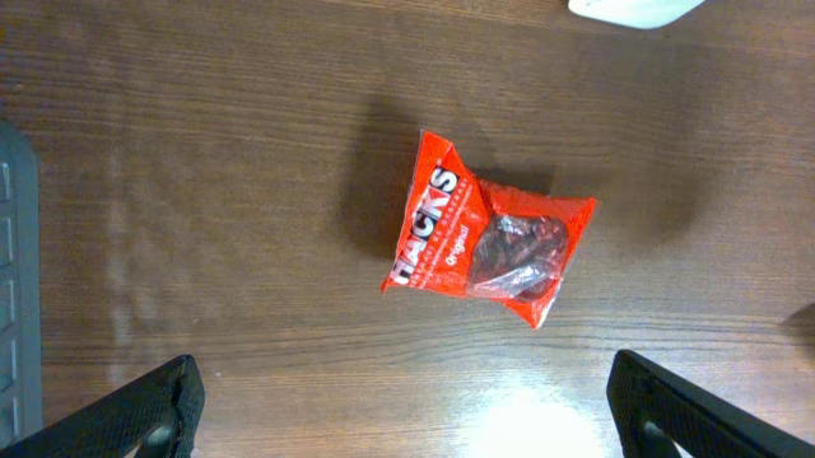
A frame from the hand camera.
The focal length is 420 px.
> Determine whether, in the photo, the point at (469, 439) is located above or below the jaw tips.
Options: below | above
below
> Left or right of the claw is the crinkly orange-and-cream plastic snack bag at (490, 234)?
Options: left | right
right
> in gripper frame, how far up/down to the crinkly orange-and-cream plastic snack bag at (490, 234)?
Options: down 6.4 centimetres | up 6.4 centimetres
down 6.4 centimetres
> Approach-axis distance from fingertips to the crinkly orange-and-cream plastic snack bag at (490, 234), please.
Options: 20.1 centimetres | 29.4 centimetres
20.1 centimetres
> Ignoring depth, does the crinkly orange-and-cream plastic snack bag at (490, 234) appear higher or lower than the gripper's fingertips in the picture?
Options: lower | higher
higher
